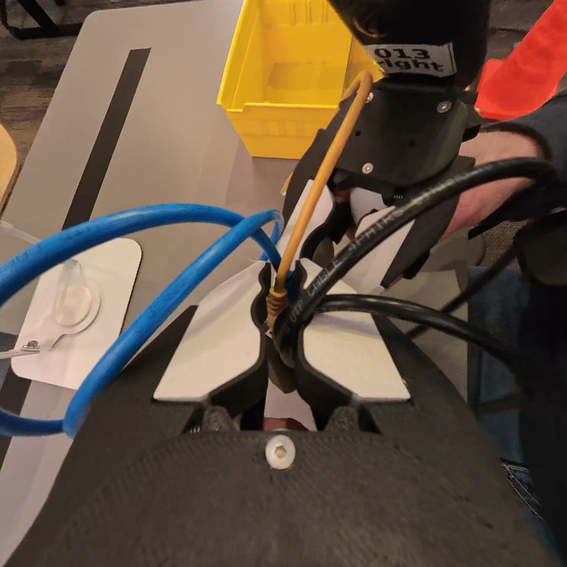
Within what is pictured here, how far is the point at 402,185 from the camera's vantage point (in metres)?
0.126

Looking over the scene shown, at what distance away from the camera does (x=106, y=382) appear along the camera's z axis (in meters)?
0.066

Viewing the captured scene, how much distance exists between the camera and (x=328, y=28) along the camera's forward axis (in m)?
0.361

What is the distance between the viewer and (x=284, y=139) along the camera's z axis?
32.9 centimetres

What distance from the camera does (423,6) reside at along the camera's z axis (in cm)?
7.4

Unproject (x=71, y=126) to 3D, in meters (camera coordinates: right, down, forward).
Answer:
(-0.405, -0.300, 0.462)

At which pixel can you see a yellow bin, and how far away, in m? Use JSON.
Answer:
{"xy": [275, 123], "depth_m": 0.302}

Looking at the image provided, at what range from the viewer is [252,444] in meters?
0.050

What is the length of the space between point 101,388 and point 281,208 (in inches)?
12.96

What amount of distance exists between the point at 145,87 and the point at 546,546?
0.834 meters

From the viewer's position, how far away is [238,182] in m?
0.381

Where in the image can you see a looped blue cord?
(149,309)

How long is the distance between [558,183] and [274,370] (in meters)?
0.226

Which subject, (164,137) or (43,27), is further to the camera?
(43,27)

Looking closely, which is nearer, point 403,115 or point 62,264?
point 403,115

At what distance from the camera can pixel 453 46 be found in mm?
90

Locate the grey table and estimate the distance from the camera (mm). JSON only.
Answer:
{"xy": [180, 149], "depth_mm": 412}

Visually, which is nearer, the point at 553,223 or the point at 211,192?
the point at 553,223

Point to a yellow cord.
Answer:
(319,186)

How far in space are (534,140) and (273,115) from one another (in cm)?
24.2

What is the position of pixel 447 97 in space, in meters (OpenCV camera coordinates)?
(0.080, -0.091, 0.119)
